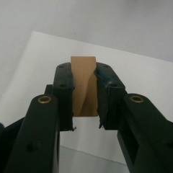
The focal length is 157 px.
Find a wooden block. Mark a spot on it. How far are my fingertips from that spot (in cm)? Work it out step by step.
Where the fingertips would meet: pixel (81, 79), depth ~ 10.8 cm
Wooden block: pixel (84, 86), depth ~ 10.1 cm
Ahead = object depth - fingertip depth = 10.1 - 10.8 = -0.7 cm
Right of the fingertips ~ 0.2 cm
Down from the fingertips ~ 0.5 cm
Distance = sqrt(ahead**2 + right**2 + down**2) = sqrt((-0.7)**2 + 0.2**2 + 0.5**2) = 0.9 cm
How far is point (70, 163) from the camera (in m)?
0.127
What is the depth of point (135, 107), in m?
0.072
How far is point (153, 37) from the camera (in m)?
0.155
